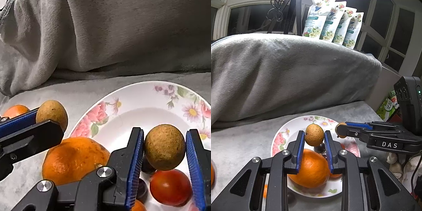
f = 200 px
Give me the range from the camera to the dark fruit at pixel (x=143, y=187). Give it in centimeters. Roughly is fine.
17
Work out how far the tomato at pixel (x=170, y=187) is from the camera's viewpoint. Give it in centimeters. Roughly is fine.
13
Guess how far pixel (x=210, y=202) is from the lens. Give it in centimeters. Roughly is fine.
6
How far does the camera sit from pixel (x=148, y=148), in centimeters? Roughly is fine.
11
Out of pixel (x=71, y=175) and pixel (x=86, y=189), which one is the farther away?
pixel (x=71, y=175)
